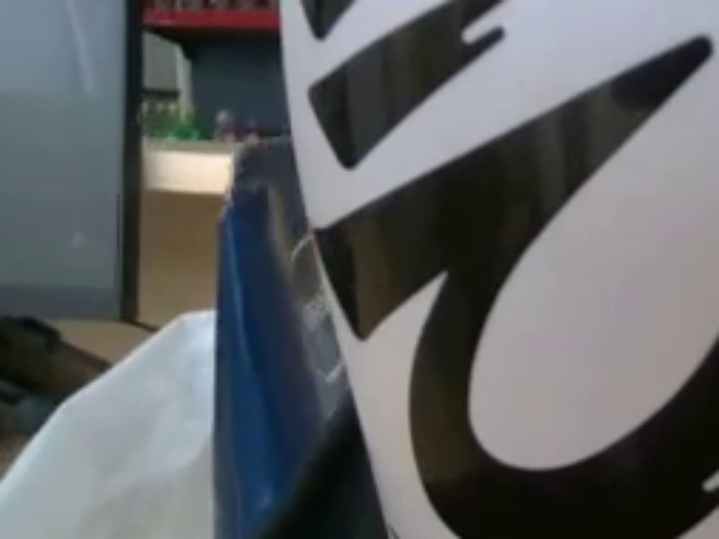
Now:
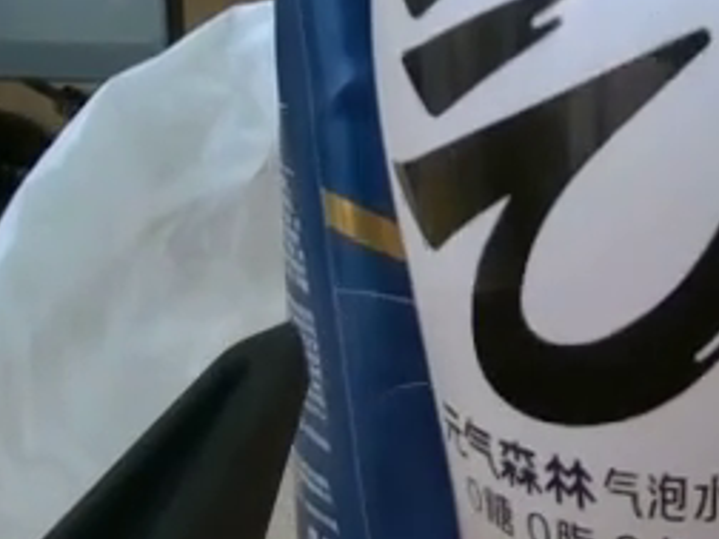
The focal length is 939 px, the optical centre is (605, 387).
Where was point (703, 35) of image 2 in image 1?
moved
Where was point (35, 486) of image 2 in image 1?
out of view
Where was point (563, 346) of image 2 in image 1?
moved
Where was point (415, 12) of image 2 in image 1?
on the gripper
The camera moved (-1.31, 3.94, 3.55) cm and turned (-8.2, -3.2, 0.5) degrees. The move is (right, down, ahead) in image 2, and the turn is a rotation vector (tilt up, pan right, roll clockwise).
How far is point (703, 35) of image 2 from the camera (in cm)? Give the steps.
In image 1: it moved, so can't triangulate
Depth by eye ≈ 6.7 cm
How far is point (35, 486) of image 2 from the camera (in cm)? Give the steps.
In image 1: out of view, so can't triangulate
Depth by eye ≈ 18.5 cm
